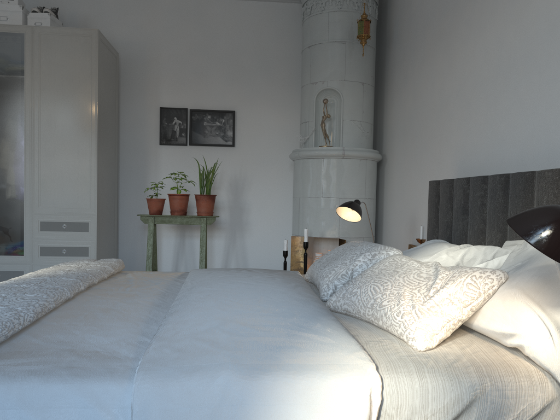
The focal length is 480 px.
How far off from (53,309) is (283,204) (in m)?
3.15

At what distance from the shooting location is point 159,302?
1.71m

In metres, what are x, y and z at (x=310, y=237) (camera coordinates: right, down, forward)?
(0.24, 0.15, 3.90)

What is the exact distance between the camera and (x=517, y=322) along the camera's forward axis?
1.27 meters

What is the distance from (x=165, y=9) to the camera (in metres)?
4.41

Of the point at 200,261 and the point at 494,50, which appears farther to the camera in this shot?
the point at 200,261

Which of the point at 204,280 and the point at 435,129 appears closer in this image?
the point at 204,280

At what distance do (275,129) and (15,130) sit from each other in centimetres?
353

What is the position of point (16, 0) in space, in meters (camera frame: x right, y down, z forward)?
(-2.05, -1.70, 3.77)

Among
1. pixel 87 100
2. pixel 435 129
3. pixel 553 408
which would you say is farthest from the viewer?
pixel 87 100

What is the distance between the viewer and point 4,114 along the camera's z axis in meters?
6.12

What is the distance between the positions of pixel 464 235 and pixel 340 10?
7.65 ft

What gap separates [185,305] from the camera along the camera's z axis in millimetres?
1496

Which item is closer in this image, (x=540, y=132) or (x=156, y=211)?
(x=540, y=132)

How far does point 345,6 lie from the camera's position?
150 inches

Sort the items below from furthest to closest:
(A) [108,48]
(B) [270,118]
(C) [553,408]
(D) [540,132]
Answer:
1. (B) [270,118]
2. (A) [108,48]
3. (D) [540,132]
4. (C) [553,408]

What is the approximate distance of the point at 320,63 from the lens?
12.7 ft

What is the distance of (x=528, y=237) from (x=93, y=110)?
11.2 feet

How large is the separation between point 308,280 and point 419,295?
3.09 ft

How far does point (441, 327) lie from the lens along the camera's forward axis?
51.5 inches

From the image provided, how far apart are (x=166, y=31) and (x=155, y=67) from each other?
344 mm

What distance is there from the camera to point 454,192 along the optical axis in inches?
95.1

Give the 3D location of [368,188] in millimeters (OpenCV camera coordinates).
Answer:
(718, -246, 3915)
